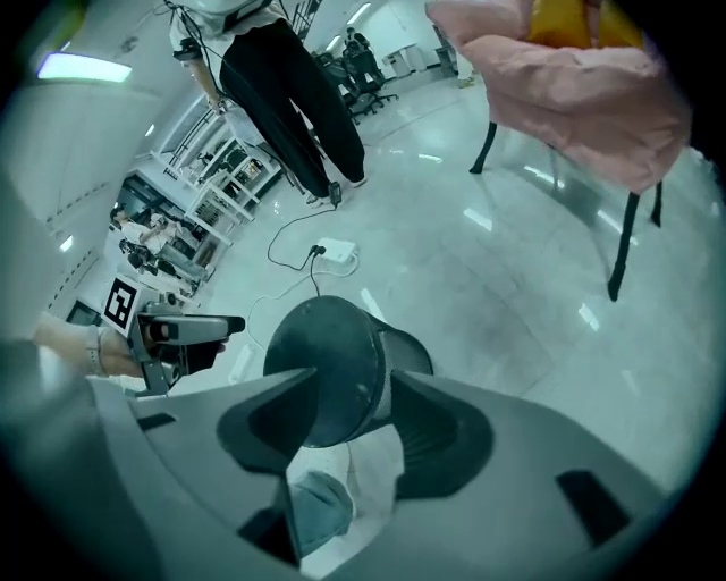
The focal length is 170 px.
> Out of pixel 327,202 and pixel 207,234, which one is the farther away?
pixel 207,234
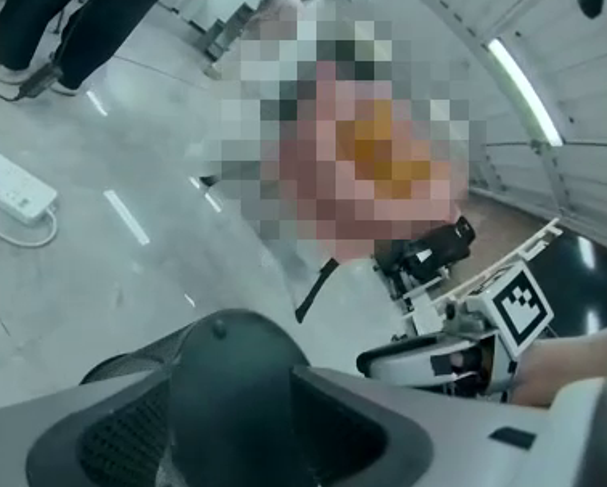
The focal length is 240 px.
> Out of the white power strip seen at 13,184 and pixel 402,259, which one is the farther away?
pixel 402,259
